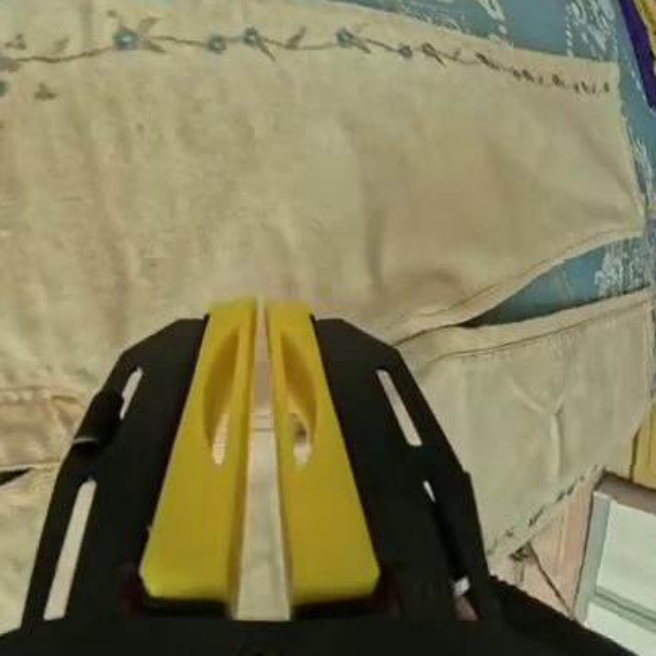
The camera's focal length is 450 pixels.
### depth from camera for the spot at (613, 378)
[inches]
26in

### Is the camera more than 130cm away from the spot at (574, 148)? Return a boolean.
false

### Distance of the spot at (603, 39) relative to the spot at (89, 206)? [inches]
35in

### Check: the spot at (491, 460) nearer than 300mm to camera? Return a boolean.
false

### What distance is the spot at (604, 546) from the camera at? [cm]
216cm

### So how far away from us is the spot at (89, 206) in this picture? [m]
0.25m

